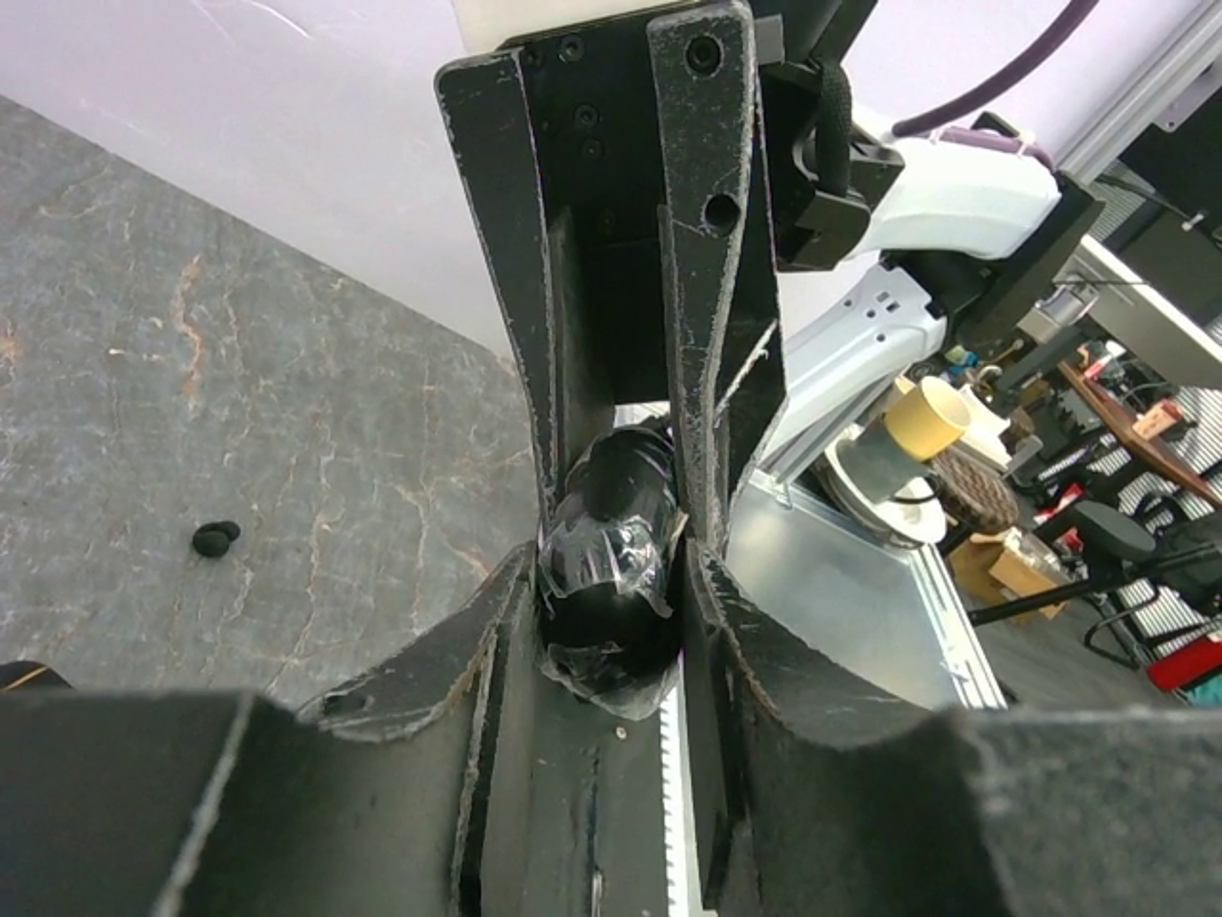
the charging case width ... 2.5 cm
lens-to-charging case distance ... 13.3 cm
